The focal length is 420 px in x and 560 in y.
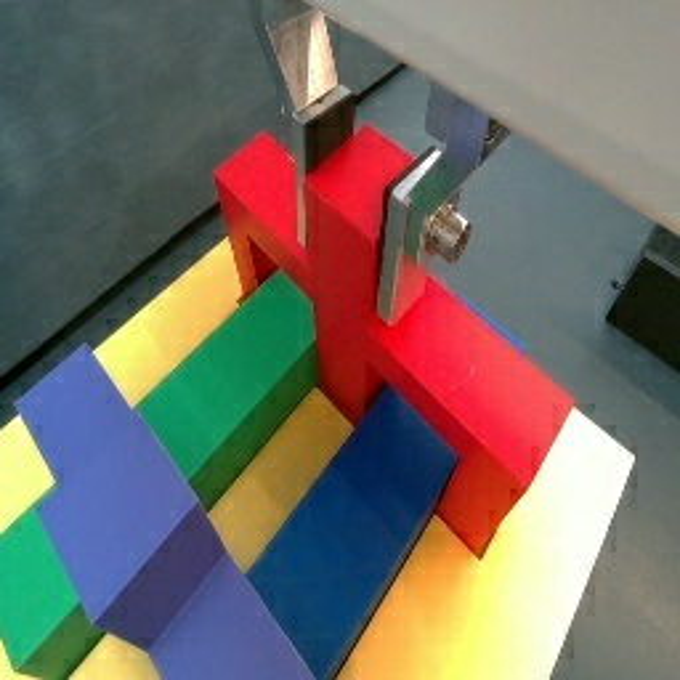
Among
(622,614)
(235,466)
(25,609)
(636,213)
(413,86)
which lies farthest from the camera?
(413,86)

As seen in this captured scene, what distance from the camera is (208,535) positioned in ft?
0.383

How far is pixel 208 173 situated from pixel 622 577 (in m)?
0.345

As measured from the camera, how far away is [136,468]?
0.109 m

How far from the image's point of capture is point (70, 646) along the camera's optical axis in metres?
0.148

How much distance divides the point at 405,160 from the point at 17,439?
201 millimetres

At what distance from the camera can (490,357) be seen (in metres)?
0.141

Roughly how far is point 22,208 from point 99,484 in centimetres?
23.8

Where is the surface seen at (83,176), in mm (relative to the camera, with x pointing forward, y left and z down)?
(291, 175, -88)

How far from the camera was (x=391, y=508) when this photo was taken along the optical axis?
15.5 cm

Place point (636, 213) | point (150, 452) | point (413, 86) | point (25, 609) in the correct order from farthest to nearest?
point (413, 86)
point (636, 213)
point (25, 609)
point (150, 452)

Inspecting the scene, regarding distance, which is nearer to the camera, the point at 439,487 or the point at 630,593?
the point at 439,487

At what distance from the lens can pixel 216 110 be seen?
0.342 metres

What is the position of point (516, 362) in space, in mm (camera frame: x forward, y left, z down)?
(140, -62, 5)

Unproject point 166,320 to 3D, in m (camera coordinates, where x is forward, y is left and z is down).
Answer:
(0.230, 0.092, -0.009)

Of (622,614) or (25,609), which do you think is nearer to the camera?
(25,609)

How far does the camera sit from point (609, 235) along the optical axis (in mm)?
340

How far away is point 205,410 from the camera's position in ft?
0.570

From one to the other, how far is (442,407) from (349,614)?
2.37 inches

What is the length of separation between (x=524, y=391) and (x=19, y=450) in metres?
0.219

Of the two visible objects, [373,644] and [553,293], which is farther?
[553,293]

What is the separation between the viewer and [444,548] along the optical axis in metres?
0.175

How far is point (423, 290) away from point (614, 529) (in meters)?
0.173
